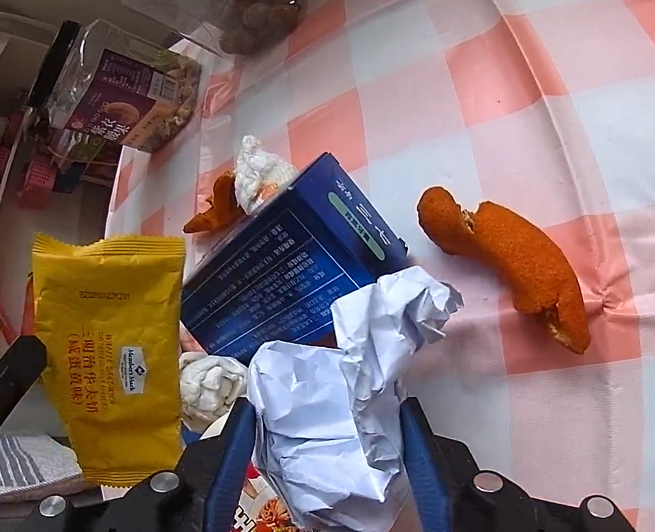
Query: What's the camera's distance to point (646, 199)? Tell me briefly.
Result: From where the picture was taken, point (646, 199) is about 0.109 m away.
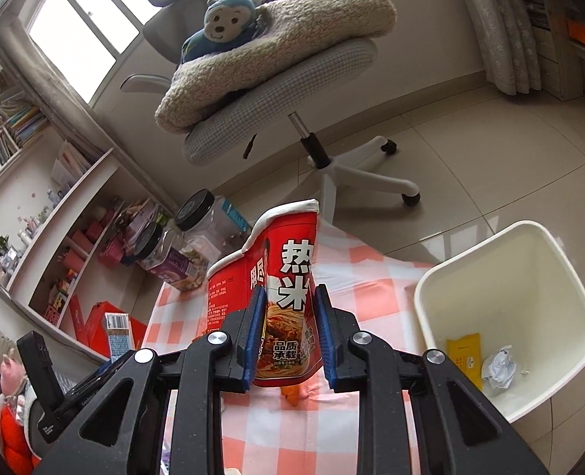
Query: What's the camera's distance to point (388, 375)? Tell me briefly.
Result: From where the picture was taken, point (388, 375) is about 0.058 m away.
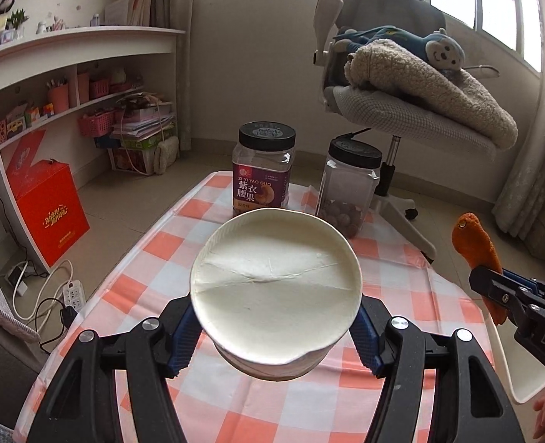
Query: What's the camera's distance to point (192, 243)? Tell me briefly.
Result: From where the picture was taken, point (192, 243) is about 0.380 m away.
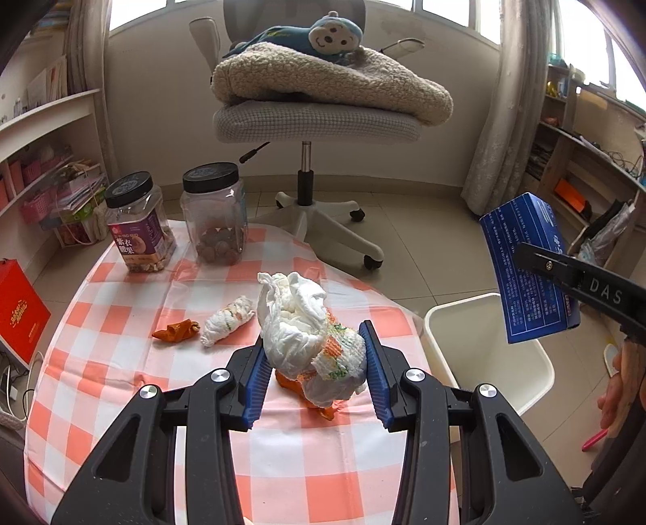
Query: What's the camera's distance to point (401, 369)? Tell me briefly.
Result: From where the picture was taken, point (401, 369) is about 0.081 m away.
